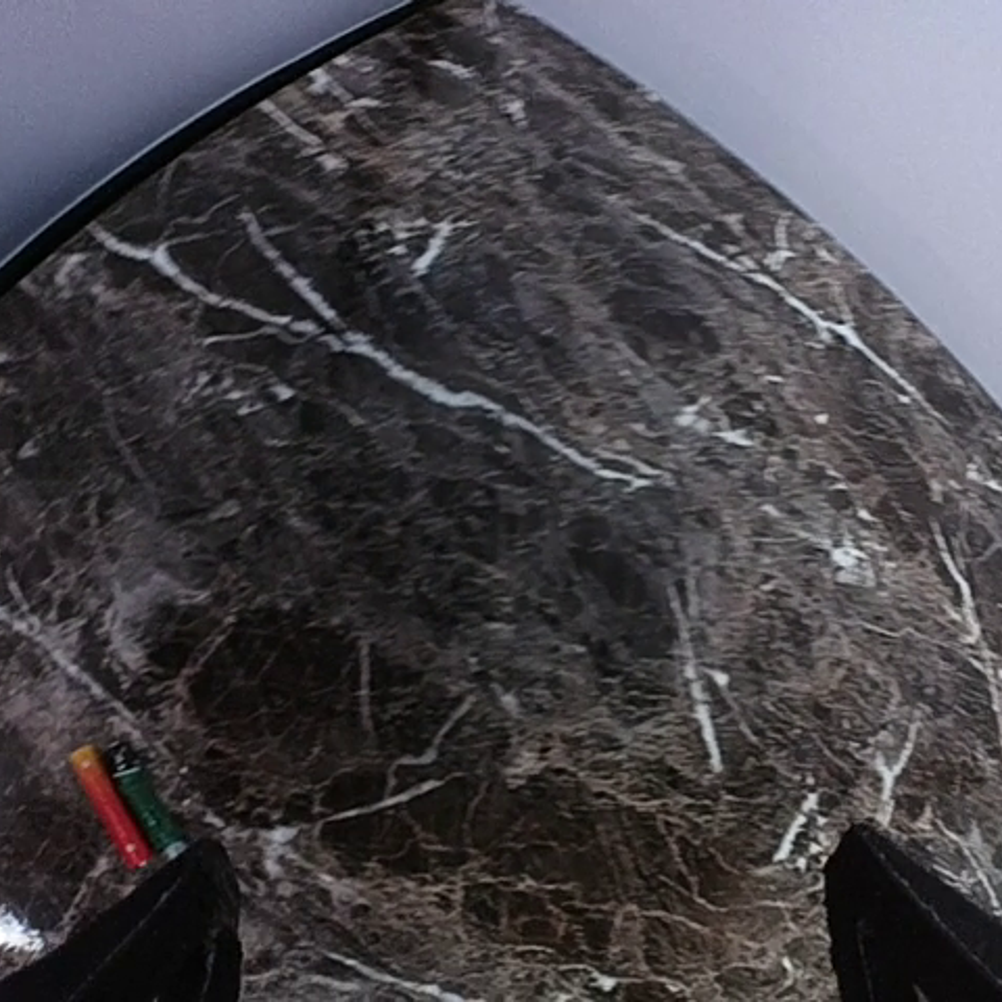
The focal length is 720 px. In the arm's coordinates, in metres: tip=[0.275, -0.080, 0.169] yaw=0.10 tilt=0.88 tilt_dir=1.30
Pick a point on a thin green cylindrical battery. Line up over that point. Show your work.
Thin green cylindrical battery: pixel (130, 777)
Spot straight below the gripper: (350, 820)
Offset right in the picture ≈ -0.076 m
Offset up in the picture ≈ 0.010 m
Picture right, in the arm's axes = (cos(yaw), sin(yaw)) = (cos(0.10), sin(0.10)) = (0.995, 0.100)
Picture up, in the arm's axes = (-sin(yaw), cos(yaw)) = (-0.100, 0.995)
Move = offset right × picture right + offset up × picture up = -0.076 × (0.995, 0.100) + 0.010 × (-0.100, 0.995) = (-0.077, 0.002) m
Target = tip + move = (0.275, -0.080) + (-0.077, 0.002) = (0.198, -0.078) m
Distance to move = √((-0.077)² + 0.002²) = 0.077 m
Lined up before moving (within 0.02 m)? 0.077 ≥ 0.02, so no
